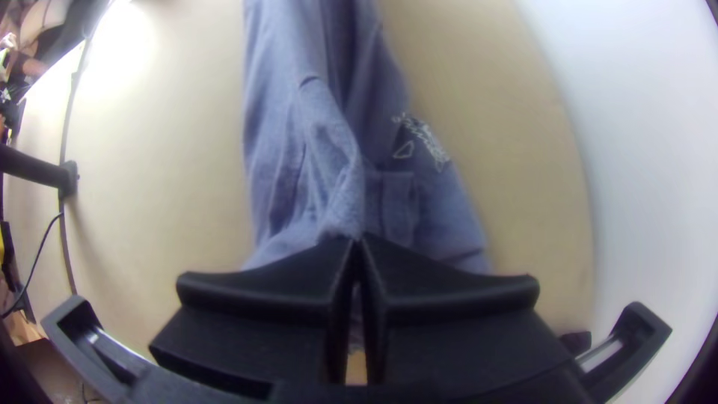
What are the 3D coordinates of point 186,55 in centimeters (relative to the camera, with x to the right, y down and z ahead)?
(-19.6, -13.1, 22.0)

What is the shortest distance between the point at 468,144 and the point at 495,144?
0.134 ft

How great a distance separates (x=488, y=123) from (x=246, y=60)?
0.913 ft

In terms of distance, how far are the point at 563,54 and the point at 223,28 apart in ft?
2.186

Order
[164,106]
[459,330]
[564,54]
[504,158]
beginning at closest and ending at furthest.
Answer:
1. [459,330]
2. [164,106]
3. [504,158]
4. [564,54]

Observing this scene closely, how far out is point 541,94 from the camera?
0.310 m

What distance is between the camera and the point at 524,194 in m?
0.266

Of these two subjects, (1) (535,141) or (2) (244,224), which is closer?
(2) (244,224)

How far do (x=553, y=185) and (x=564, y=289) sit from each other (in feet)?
0.521

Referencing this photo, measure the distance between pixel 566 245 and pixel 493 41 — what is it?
1.044 feet

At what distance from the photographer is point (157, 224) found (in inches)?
7.31

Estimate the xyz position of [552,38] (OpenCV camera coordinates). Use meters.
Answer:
(0.460, -0.318, 0.422)

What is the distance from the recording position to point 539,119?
0.974ft

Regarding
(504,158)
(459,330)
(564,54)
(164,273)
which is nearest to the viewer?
(459,330)

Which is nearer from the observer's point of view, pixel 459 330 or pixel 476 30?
pixel 459 330

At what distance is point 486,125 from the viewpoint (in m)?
0.272

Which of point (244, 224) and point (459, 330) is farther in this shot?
point (244, 224)

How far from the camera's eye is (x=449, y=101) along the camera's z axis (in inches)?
10.54

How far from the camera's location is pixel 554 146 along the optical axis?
295 millimetres

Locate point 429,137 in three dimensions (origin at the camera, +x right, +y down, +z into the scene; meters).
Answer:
(0.059, -0.029, 0.213)

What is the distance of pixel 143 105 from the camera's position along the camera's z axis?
20.1 cm

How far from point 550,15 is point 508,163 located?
485mm

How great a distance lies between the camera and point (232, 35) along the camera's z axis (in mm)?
235
